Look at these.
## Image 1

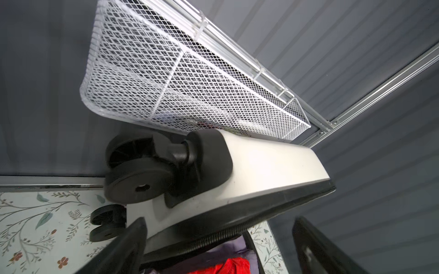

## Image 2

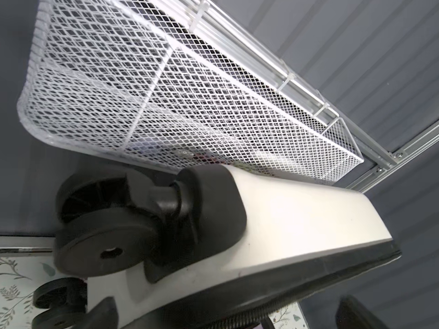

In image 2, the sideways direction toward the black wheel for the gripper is left.
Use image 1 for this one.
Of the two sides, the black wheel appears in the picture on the left.
